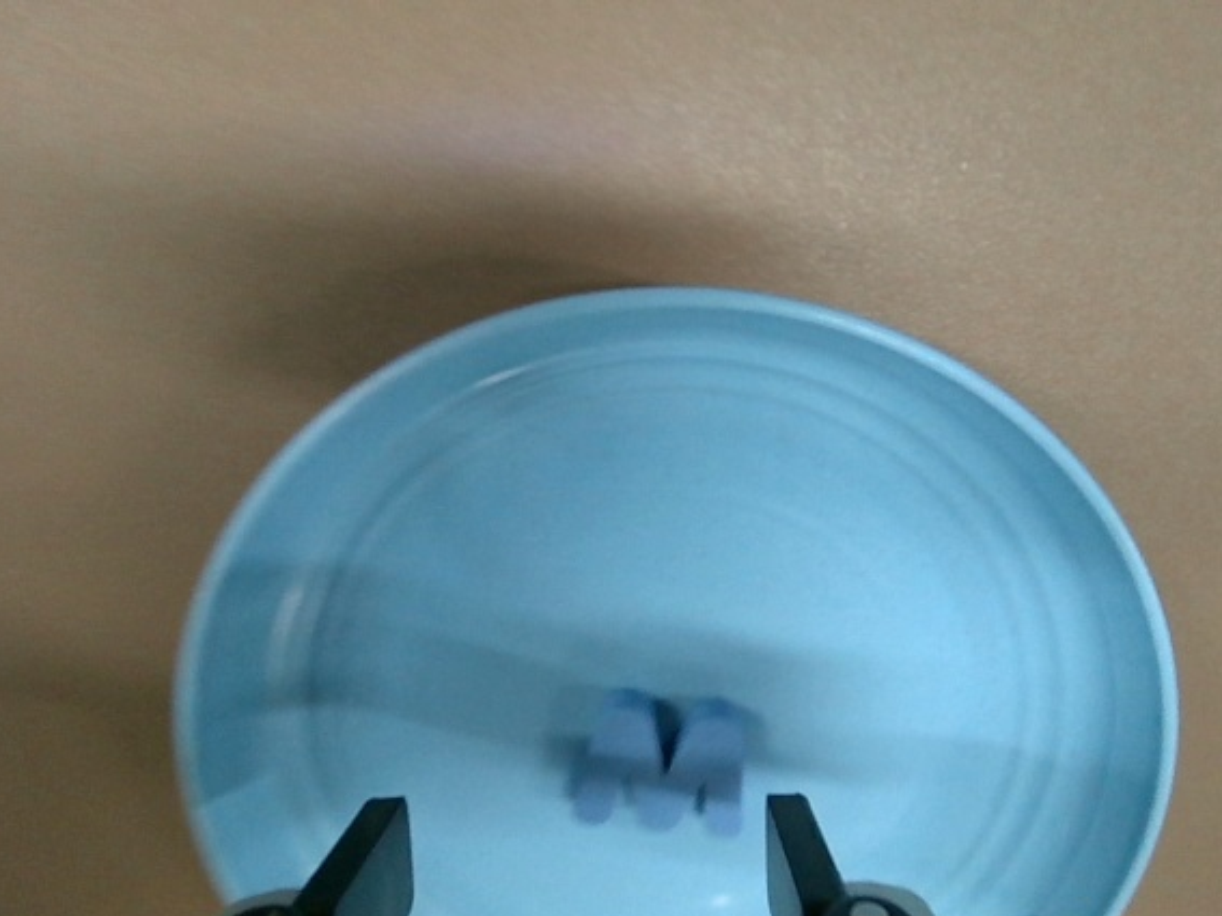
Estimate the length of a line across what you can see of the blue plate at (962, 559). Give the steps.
Physical size ≈ 19.2 cm
Edges: (179, 661), (1173, 661)
Size in pixels = 1173 − 179 = 994 px
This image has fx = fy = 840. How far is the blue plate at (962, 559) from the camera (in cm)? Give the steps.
Distance from the camera = focal length × physical size / size in pixels = 840 × 19.2 / 994 = 16.2 cm
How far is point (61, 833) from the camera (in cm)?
20.2
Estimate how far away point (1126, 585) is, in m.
0.15
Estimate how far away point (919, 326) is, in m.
0.16
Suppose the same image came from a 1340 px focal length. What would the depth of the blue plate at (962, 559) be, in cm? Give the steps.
Distance from the camera = focal length × physical size / size in pixels = 1340 × 19.2 / 994 = 25.9 cm
